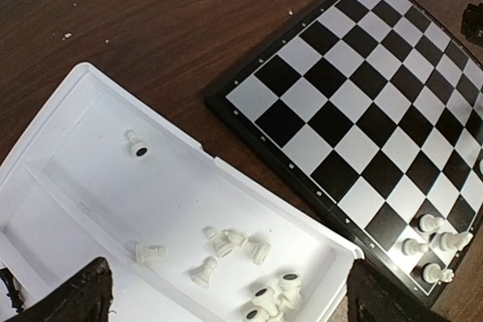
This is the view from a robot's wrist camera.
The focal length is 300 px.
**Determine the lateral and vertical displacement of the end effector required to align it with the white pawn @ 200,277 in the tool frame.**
2.3 centimeters left; 10.8 centimeters down.

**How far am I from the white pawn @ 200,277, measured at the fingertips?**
Around 13.7 centimeters.

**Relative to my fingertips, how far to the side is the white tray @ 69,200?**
14.1 centimeters left.

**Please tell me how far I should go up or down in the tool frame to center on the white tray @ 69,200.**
6.9 centimeters down.

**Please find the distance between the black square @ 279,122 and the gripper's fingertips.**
Around 16.7 centimeters.

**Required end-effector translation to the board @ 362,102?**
11.9 centimeters right; 0.2 centimeters up; 17.5 centimeters forward.

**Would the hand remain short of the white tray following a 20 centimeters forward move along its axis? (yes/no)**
No.

